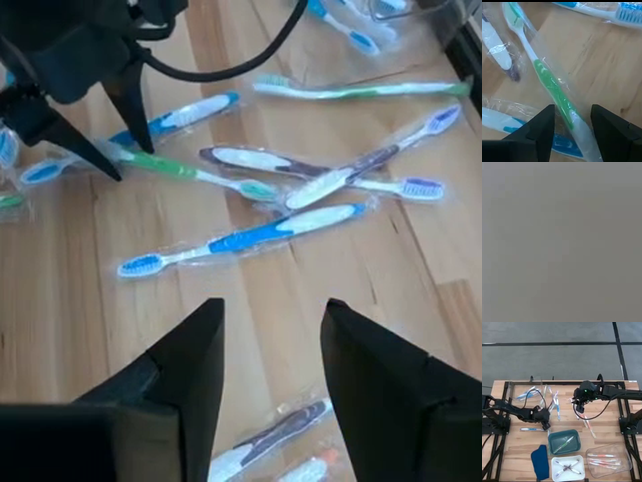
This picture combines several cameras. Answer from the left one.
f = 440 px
With respect to the gripper tips, the lateral displacement of the green toothbrush at x=186, y=169 is 47 mm left.
The image puts the green toothbrush at x=186, y=169 at a depth of 339 mm.
